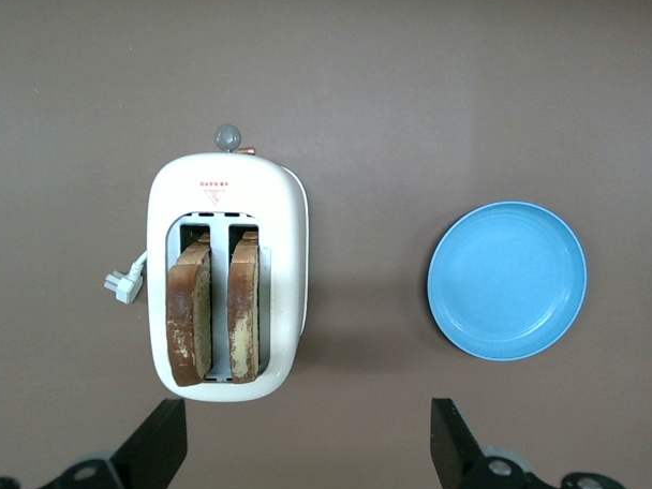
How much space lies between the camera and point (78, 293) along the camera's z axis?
523mm

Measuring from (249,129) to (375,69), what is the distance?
0.168m

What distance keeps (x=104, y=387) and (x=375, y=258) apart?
15.18 inches

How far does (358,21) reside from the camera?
49.3cm

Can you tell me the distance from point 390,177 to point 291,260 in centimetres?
20.6

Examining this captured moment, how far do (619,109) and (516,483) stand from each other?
56.3 centimetres

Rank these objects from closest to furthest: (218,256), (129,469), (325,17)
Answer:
(129,469), (218,256), (325,17)

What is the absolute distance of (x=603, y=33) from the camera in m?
0.495

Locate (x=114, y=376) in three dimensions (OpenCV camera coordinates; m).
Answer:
(-0.271, 0.170, 0.534)

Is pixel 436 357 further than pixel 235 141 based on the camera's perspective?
Yes

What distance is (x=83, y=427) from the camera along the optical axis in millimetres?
541

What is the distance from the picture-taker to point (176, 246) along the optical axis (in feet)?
1.180

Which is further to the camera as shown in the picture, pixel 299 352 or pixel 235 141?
pixel 299 352

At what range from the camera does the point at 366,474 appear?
548 millimetres

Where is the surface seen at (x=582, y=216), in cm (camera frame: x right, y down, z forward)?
(32.6, -3.6, 51.6)

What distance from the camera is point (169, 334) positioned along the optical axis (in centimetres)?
29.7

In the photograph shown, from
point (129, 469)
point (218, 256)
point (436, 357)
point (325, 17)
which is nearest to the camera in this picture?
point (129, 469)

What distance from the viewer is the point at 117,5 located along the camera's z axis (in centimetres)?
49.0

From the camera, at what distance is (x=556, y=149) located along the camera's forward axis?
20.00 inches

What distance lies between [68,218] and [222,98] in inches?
9.46

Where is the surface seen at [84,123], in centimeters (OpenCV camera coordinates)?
(-28.9, -14.5, 50.3)

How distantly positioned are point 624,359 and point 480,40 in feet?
1.485

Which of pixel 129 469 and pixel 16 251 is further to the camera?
pixel 16 251
